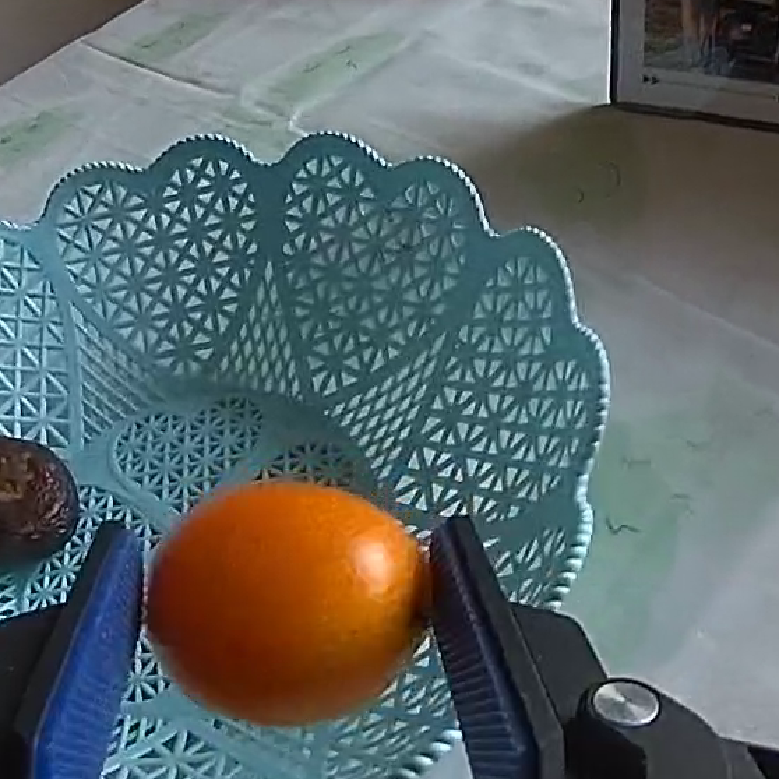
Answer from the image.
Hey, how wide's the small orange @ 281,595? (in cm)
3.7 cm

Order the dark mottled round fruit @ 10,494 and the small orange @ 281,595 by distance to the camera: which is closest?
The small orange

